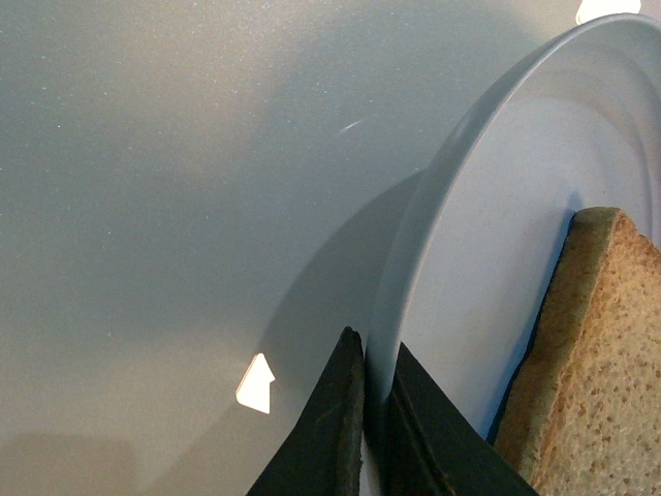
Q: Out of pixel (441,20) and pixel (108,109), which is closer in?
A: pixel (108,109)
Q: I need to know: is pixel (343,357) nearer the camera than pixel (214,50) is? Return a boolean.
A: true
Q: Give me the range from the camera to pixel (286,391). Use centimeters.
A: 14.1 cm
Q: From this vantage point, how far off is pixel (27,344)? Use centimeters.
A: 11.3 cm
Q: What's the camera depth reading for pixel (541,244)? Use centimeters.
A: 14.7 cm
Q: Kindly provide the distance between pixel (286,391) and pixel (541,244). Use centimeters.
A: 10.4 cm
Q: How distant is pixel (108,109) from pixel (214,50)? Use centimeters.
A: 3.6 cm
